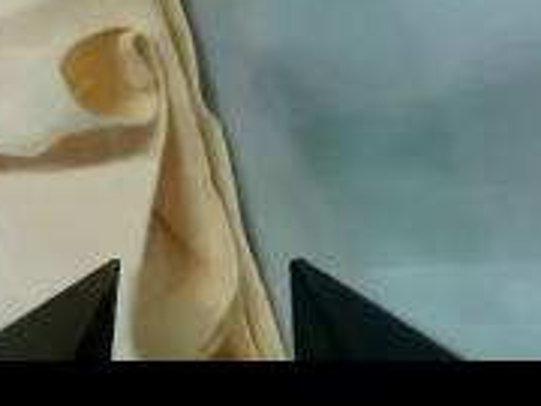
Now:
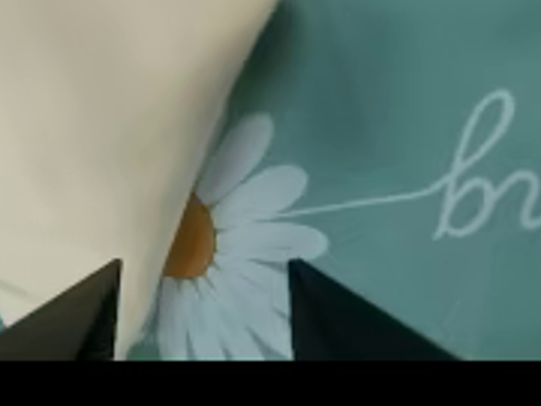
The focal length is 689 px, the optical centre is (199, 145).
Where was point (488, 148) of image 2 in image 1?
out of view
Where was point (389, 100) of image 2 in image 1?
out of view
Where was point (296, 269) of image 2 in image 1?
on the gripper
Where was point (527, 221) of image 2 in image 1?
out of view
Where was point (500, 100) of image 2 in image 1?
out of view
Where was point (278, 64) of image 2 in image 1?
out of view
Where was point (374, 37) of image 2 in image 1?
out of view
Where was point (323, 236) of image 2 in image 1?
out of view
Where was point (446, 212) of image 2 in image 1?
out of view
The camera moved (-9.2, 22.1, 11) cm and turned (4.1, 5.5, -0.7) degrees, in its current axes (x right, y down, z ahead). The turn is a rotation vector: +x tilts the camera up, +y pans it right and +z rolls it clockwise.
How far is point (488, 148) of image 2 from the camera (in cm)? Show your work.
Same point in image 1: out of view, so can't triangulate
Depth ~ 17.4 cm
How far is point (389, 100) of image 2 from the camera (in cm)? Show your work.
Same point in image 1: out of view, so can't triangulate
Depth ~ 18.7 cm
